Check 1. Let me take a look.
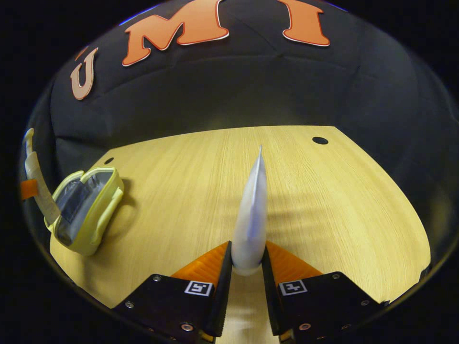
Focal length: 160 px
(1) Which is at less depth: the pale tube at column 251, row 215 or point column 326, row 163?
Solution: the pale tube at column 251, row 215
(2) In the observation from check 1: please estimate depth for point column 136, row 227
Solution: 9.9 in
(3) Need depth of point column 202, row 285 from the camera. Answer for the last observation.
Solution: 2.5 in
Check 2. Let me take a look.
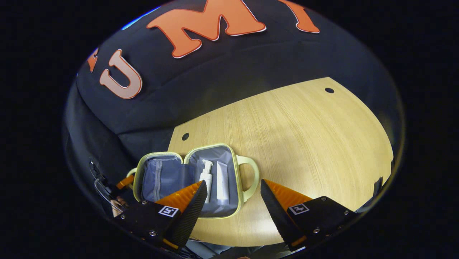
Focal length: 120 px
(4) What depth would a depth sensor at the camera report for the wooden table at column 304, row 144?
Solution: 13.2 in
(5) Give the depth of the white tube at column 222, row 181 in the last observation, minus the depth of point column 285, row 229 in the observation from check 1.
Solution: 5.0 in
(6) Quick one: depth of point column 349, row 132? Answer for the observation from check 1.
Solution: 18.6 in
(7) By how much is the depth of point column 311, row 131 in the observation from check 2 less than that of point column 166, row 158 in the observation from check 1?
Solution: 3.7 in
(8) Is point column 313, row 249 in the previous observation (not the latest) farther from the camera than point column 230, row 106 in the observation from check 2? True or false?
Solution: false
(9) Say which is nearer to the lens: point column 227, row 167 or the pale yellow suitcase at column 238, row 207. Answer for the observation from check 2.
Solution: the pale yellow suitcase at column 238, row 207
